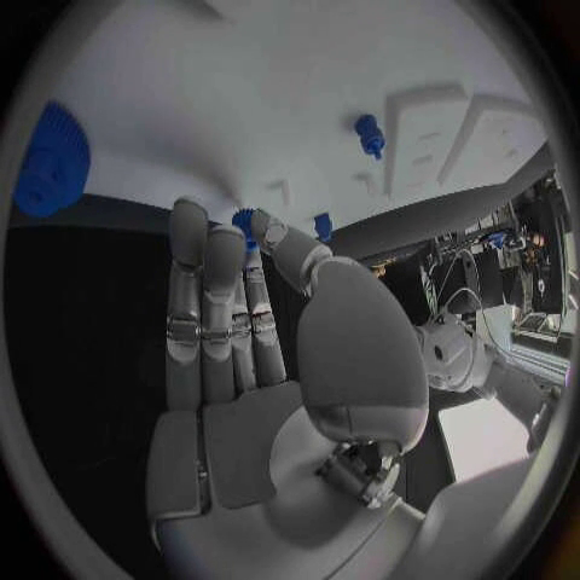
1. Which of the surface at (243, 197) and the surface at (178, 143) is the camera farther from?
the surface at (243, 197)
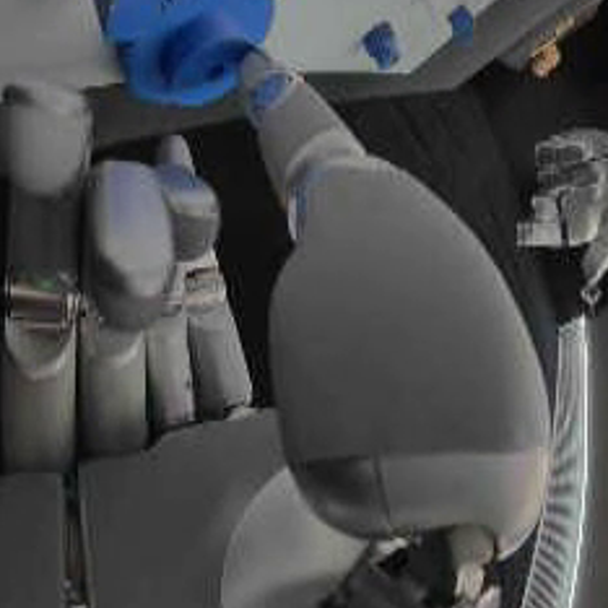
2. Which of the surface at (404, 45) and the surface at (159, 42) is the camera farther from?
the surface at (404, 45)
